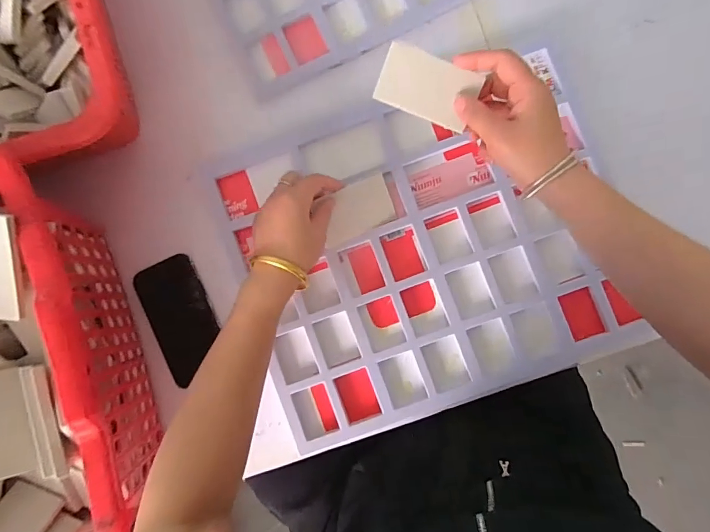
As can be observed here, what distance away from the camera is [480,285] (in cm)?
47.7

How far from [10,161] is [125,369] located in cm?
22.1

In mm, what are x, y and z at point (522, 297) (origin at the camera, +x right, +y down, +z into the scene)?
(185, 35, 474)

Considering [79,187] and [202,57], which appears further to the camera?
[202,57]

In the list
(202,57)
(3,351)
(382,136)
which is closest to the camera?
(3,351)

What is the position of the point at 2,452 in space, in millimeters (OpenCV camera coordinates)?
(-298, 158, 365)

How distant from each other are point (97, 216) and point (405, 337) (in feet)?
1.282

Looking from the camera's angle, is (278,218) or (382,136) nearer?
(278,218)

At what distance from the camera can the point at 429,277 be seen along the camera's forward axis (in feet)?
1.591

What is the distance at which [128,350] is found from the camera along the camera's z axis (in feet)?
1.548

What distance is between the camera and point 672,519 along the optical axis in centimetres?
108.7

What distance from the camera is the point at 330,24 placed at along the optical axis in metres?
0.508

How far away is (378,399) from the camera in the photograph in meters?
0.476

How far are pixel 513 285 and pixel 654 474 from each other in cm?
102.8

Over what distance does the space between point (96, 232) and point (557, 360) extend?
54.7 cm

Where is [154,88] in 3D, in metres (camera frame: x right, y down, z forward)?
(-0.258, -0.230, 0.556)

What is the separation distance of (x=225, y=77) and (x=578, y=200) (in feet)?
1.458

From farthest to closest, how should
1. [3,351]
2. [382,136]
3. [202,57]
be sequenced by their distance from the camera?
1. [202,57]
2. [382,136]
3. [3,351]

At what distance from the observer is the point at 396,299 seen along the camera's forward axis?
48.2cm

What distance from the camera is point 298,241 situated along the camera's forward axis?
0.399 meters

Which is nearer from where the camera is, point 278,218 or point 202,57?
point 278,218

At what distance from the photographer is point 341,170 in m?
0.484

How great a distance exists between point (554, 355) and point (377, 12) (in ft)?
1.450
